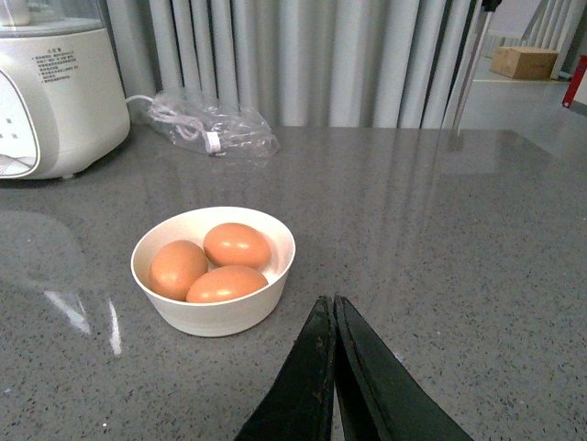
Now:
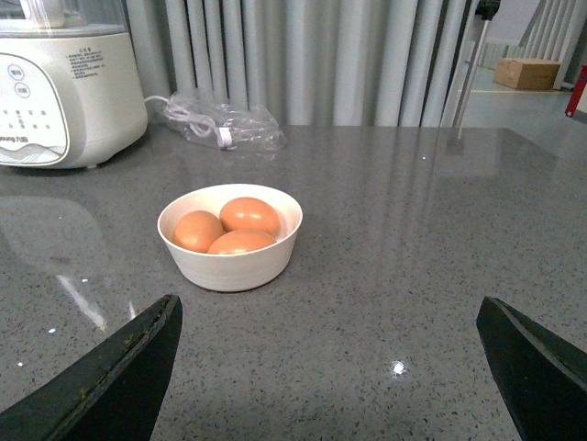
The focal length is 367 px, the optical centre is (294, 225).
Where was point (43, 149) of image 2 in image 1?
[11, 160]
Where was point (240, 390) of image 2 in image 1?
out of view
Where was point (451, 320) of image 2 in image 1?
[462, 371]
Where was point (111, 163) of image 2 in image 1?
[89, 171]
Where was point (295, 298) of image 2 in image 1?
[287, 343]
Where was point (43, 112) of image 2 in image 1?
[9, 120]
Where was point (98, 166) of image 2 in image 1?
[75, 176]
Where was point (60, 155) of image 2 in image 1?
[30, 167]
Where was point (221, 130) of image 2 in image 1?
[209, 134]
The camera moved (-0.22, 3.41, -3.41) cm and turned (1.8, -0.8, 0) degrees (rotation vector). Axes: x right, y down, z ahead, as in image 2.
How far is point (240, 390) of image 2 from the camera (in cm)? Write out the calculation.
Same point in image 1: out of view, so can't triangulate
Depth ≈ 21.9 cm
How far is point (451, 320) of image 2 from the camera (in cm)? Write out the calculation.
Same point in image 1: (462, 371)
Lens distortion: small
Corrected for the turn = (462, 371) rotated by (-1.8, 0.8, 0) degrees = (471, 386)
Shift in y = 386 - 320 = 66 px
Pixels from centre = 386 - 225 = 161 px
Depth = (focal length × move down - pixels from centre × move ahead) / shift = (367 × 3.41 - 161 × (-3.41)) / 66 = (1251.47 - (-549.01)) / 66 = 1800.48 / 66 = 27.3 cm
